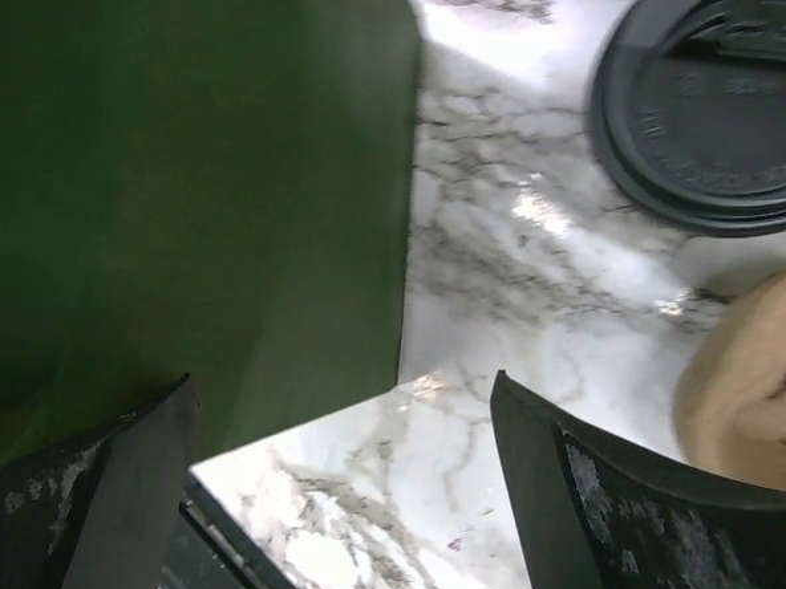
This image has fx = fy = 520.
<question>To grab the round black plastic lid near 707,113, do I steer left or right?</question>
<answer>Right.</answer>
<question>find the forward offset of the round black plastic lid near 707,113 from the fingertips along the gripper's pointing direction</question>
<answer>0.065 m.</answer>
